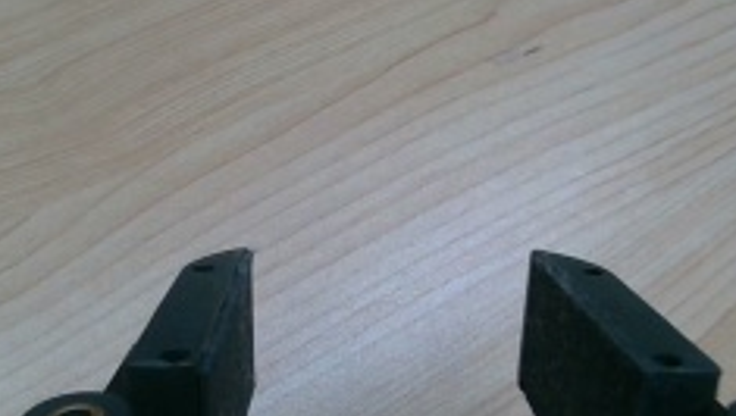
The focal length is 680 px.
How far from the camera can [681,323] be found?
0.16 m

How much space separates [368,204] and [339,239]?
0.01 metres

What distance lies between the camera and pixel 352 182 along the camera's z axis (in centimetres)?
18.5

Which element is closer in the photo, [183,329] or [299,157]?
[183,329]

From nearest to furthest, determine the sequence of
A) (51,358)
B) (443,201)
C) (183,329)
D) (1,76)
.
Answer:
(183,329) < (51,358) < (443,201) < (1,76)

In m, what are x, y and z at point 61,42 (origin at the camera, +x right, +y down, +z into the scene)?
(-0.098, -0.053, 0.214)

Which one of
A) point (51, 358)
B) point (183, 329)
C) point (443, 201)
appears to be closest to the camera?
point (183, 329)

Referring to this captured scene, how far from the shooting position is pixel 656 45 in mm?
226

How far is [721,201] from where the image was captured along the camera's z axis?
0.19m

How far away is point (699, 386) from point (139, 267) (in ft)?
0.43

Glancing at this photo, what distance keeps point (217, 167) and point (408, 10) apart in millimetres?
89

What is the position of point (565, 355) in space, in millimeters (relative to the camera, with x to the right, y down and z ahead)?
(26, 20, 91)

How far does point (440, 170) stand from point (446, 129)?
0.02 meters

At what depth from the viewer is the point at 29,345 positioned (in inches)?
5.89

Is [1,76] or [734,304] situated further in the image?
[1,76]

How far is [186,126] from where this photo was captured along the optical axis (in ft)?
0.64

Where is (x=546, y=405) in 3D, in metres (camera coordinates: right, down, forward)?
(0.026, 0.029, 0.098)

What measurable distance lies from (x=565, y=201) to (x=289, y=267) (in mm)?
76

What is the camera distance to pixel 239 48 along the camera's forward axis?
0.710 feet

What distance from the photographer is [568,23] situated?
0.23 meters

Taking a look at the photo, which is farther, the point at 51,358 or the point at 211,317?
the point at 51,358

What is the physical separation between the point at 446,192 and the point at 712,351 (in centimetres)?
7.4

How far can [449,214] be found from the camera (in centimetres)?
18.0
